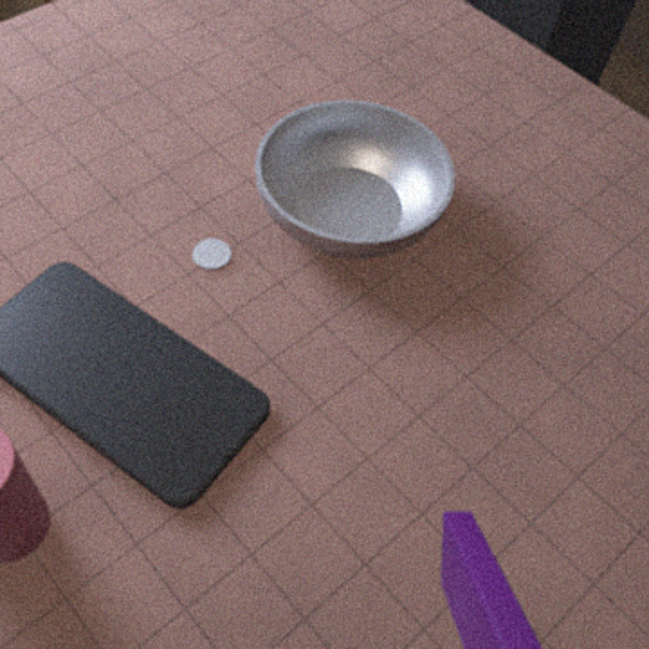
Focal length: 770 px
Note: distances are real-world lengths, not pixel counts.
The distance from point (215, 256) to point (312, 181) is 78 mm.
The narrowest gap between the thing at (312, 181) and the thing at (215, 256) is 29 mm.
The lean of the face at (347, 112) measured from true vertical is 9°.
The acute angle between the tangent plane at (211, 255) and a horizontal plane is 0°.
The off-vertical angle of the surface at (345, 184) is 90°.
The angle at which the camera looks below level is 55°.
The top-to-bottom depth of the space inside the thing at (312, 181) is 30 mm.
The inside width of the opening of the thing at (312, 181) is 102 mm.
